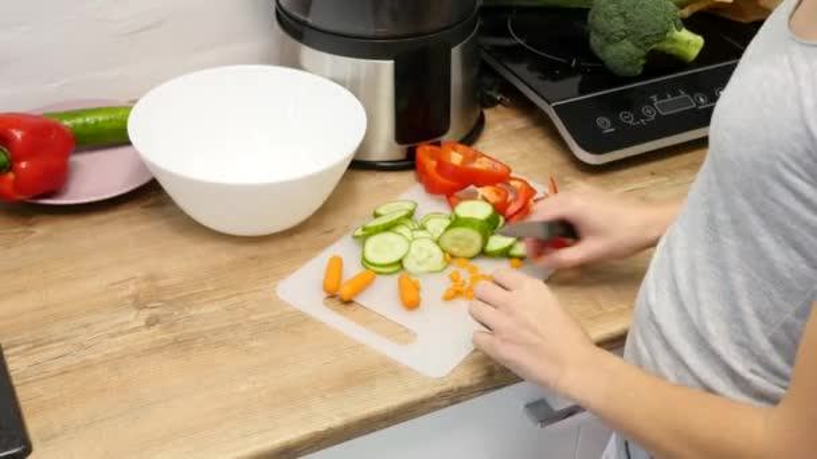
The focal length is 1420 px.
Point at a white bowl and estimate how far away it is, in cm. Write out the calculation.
Pixel: (249, 144)
Edges: (133, 144), (359, 144)
Apparent size = 359 - 133 = 226 px
Actual size: about 26.5 cm
Depth = focal length * actual size / apparent size = 1420 * 26.5 / 226 = 166.5 cm
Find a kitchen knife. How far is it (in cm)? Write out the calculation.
Pixel: (539, 230)
Edges: (499, 230), (577, 232)
Apparent size = sqrt((577 - 499)^2 + (232 - 230)^2) = 78 px
Actual size: about 8.5 cm
Depth = focal length * actual size / apparent size = 1420 * 8.5 / 78 = 154.7 cm
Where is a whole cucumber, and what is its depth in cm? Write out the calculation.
Pixel: (96, 125)
Edges: (43, 114), (126, 128)
Apparent size = sqrt((126 - 43)^2 + (128 - 114)^2) = 84 px
Actual size: about 9.9 cm
Depth = focal length * actual size / apparent size = 1420 * 9.9 / 84 = 167.4 cm
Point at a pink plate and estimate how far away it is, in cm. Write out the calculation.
Pixel: (97, 167)
Edges: (71, 101), (109, 197)
Apparent size = sqrt((109 - 71)^2 + (197 - 101)^2) = 103 px
Actual size: about 12.1 cm
Depth = focal length * actual size / apparent size = 1420 * 12.1 / 103 = 166.8 cm
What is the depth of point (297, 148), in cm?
168.7
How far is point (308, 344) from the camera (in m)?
1.453
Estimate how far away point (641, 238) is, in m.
1.535
